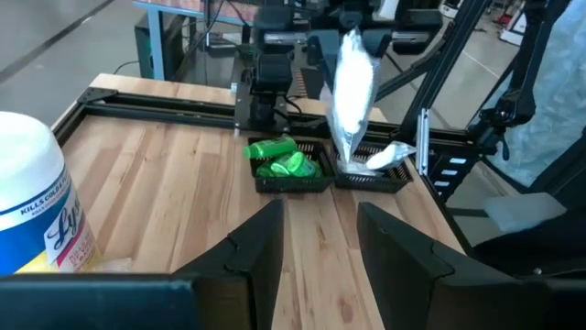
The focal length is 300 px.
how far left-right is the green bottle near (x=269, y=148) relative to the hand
5.6 cm left
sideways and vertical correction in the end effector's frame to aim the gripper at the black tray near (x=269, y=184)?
5.6 cm left; 15.2 cm down
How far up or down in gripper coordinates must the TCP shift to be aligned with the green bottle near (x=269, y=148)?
9.2 cm down
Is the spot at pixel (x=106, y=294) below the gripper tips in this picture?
yes
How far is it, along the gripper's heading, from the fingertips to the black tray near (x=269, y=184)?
38.6 cm
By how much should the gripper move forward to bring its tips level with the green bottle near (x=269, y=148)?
40.7 cm
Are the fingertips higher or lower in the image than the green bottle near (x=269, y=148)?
lower
